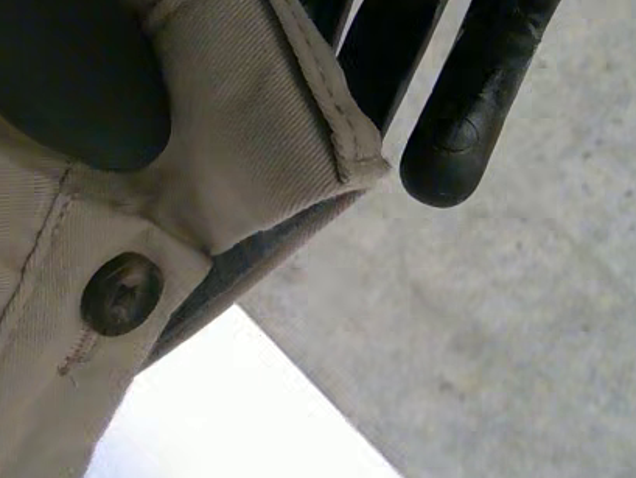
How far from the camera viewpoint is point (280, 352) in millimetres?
691

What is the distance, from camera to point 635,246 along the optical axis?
611 millimetres

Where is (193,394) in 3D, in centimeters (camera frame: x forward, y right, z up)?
(55.5, -11.3, -13.9)

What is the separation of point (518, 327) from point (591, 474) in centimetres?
15.8

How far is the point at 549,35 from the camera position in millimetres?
598

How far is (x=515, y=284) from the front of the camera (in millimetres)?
642

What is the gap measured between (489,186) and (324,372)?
0.270m

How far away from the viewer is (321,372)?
2.312ft

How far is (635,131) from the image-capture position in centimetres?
59.5

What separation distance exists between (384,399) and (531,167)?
0.288 meters

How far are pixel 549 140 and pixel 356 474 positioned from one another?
37.9 centimetres

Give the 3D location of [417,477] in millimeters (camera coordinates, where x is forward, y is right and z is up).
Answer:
(696, 105, -255)

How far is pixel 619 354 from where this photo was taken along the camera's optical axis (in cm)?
62.9

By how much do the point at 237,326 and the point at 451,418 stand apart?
0.805ft

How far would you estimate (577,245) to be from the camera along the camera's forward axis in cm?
62.2

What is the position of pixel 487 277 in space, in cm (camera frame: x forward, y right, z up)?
(64.7, 17.0, -3.8)

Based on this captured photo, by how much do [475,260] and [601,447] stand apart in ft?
0.708

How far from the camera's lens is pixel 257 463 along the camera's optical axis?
0.554m
